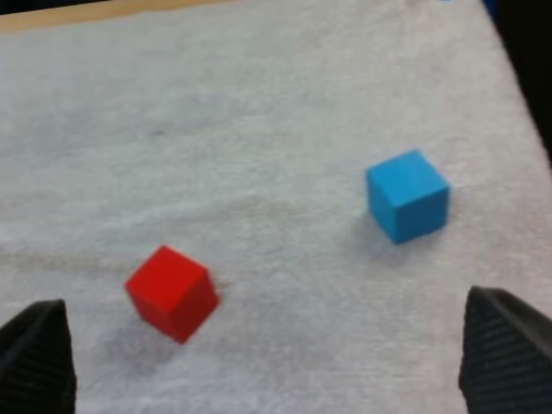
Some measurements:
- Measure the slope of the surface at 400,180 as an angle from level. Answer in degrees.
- 1°
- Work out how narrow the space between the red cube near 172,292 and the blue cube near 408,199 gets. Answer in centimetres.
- 11.3 centimeters
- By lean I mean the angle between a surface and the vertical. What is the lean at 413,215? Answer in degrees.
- 1°
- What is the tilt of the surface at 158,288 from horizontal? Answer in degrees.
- 2°
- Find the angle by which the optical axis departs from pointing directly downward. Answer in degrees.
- 41°
